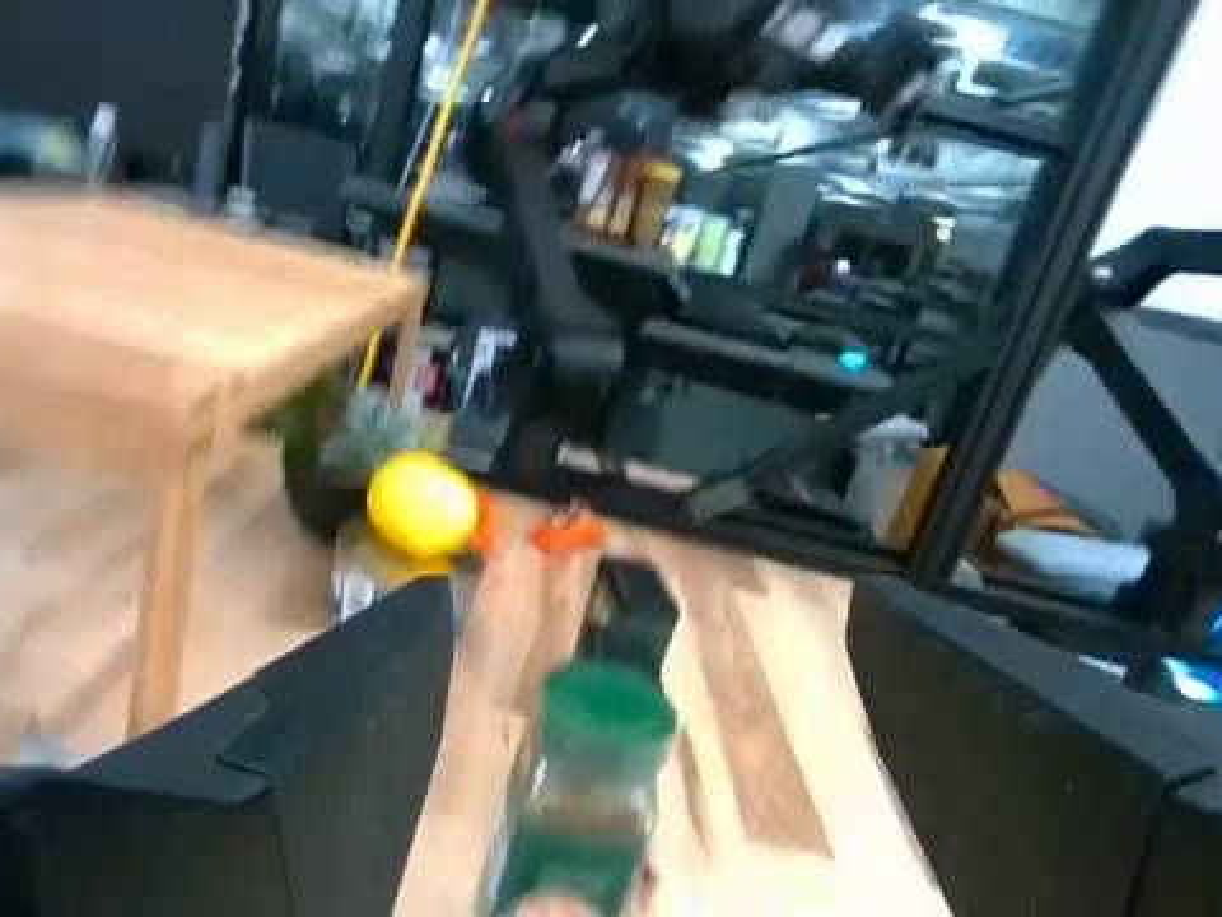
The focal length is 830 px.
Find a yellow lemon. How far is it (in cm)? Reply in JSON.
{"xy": [423, 495], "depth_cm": 45.9}
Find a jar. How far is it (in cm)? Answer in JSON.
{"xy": [581, 798], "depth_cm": 25.2}
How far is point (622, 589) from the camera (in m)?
0.407
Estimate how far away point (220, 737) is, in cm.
6.3
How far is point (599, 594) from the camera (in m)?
0.421
